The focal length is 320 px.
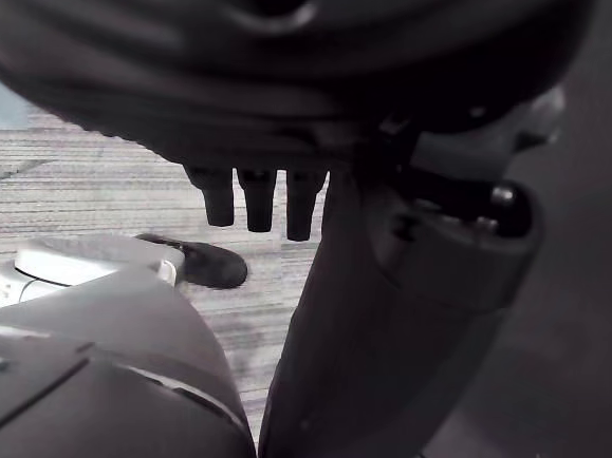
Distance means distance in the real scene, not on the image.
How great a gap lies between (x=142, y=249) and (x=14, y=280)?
10.7cm

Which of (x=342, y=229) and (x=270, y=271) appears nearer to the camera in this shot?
(x=342, y=229)

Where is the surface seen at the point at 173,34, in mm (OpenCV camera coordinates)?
(-20, -30, 49)

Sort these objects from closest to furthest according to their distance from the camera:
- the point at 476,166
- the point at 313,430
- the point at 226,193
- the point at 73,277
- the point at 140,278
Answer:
the point at 476,166, the point at 313,430, the point at 226,193, the point at 140,278, the point at 73,277

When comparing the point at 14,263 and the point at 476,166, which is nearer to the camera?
the point at 476,166

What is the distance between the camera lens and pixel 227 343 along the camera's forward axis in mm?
534

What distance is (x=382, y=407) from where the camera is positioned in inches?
2.51

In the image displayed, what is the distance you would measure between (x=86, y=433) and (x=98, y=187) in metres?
0.62

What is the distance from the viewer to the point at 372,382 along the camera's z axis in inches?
2.50

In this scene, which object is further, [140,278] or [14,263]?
[14,263]

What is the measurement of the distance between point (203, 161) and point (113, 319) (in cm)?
9.4

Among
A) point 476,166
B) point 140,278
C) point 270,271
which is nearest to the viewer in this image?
point 476,166

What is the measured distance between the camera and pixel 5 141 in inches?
21.51

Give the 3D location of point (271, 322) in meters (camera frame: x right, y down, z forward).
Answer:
(-0.061, 0.165, 0.555)

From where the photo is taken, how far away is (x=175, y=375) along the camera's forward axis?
0.09 meters

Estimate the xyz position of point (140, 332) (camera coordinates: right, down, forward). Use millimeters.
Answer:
(-62, 39, 118)

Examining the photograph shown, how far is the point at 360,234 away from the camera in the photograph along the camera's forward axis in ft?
0.20

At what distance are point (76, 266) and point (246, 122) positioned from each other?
0.28 metres

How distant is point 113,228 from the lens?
22.33 inches

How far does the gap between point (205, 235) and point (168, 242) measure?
83mm

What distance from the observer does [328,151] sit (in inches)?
2.55

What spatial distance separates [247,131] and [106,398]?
70 millimetres

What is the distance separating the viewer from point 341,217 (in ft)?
0.22
